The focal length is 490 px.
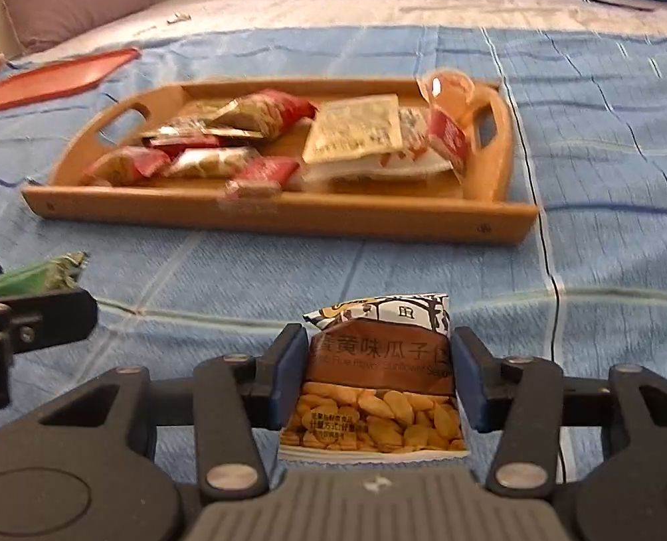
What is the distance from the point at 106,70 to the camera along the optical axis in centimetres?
72.3

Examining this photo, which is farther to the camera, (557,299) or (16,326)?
(557,299)

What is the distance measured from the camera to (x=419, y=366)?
0.436 feet

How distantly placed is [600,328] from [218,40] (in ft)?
2.534

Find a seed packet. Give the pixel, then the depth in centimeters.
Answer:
(377, 389), 13.0 centimeters

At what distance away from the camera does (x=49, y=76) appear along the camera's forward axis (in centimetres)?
79.6

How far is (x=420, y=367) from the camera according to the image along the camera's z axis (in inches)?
5.22

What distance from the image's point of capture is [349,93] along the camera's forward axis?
480mm

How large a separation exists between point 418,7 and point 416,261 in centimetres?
90.1

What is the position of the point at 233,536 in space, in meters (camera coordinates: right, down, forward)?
(-0.012, 0.031, 0.051)

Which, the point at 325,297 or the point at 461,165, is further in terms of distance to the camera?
the point at 461,165

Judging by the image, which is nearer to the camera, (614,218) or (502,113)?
(614,218)

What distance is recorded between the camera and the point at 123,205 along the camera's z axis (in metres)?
0.322

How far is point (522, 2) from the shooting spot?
103.4 centimetres

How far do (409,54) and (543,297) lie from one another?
0.514 m

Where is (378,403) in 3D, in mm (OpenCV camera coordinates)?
(11, 36, 129)

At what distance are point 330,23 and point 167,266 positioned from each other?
0.764 meters

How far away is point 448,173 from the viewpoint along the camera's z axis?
33.2 centimetres
